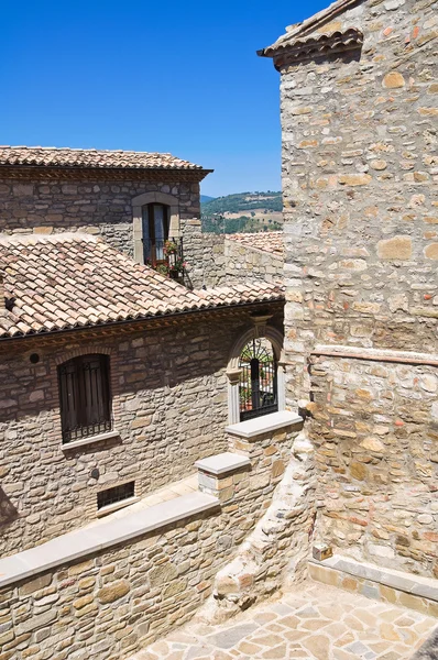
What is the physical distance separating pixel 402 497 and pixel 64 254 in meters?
7.75

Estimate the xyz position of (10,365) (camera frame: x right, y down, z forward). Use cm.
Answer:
(-302, 52, 944)

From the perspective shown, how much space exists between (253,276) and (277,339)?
229 cm

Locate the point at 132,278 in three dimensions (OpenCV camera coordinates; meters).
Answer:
(-1.59, -0.94, 11.98)

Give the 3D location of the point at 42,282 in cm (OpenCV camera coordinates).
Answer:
(-297, -80, 1097)

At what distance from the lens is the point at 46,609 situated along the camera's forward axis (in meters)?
6.57

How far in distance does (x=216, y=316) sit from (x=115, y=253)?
285 cm

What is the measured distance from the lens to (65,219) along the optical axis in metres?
14.1

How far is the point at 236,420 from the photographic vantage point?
41.6ft

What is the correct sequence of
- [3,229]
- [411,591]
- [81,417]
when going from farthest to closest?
[3,229] > [81,417] > [411,591]

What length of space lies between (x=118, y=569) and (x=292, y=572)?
269 cm

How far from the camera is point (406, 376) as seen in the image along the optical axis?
8.05m

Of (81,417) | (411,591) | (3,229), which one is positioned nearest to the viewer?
(411,591)

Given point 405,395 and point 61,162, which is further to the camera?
point 61,162

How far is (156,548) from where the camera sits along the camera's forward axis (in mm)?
7484

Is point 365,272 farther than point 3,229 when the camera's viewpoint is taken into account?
No

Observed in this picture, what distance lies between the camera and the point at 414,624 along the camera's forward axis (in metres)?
7.64

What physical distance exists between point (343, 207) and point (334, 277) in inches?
36.7

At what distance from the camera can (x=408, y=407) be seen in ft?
26.4

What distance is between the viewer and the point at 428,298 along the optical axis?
25.8ft

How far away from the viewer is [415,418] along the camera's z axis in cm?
802

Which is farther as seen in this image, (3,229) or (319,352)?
(3,229)

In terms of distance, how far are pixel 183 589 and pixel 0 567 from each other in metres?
2.40
